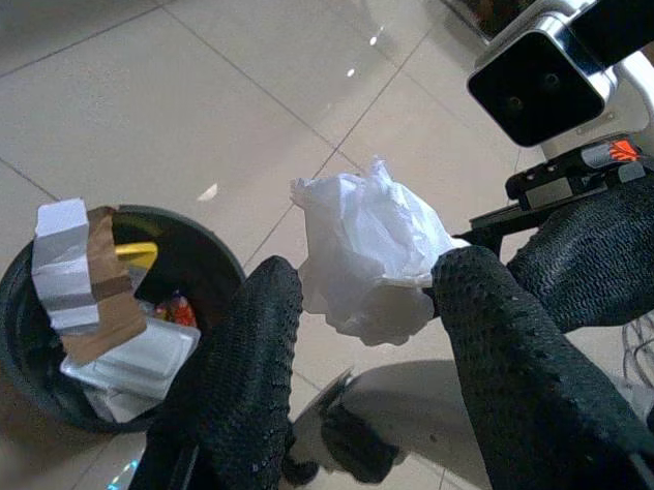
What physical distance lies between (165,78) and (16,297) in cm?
63.4

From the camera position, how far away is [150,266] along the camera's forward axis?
545 millimetres

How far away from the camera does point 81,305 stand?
488 mm

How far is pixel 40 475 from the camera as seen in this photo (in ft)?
1.77

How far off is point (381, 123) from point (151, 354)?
2.899 ft

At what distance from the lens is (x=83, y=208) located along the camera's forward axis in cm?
42.3

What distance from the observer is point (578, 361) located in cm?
6.2

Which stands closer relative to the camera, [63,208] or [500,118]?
[500,118]

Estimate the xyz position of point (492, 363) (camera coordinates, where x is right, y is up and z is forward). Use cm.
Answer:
(2.7, -2.0, 6.9)

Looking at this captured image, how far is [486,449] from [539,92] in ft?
0.42

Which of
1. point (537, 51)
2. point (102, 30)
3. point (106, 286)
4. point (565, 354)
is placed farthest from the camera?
point (102, 30)

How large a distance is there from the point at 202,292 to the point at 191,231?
104 millimetres

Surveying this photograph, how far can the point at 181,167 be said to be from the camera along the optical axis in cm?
83.6

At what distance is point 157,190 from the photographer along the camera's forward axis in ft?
2.61

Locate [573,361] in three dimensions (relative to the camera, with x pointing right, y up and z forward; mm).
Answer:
(37, -17, 62)

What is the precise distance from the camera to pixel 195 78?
93.3 centimetres

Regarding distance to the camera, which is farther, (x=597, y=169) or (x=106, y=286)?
(x=106, y=286)

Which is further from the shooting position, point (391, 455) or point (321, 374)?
point (321, 374)

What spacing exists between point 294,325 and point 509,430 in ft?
0.14

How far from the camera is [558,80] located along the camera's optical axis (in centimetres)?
14.3

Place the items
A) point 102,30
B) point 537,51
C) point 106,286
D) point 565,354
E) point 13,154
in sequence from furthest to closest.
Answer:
point 102,30 > point 13,154 > point 106,286 > point 537,51 > point 565,354

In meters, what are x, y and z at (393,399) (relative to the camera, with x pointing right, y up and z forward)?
(0.059, -0.136, 0.368)

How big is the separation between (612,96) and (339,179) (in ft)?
0.35
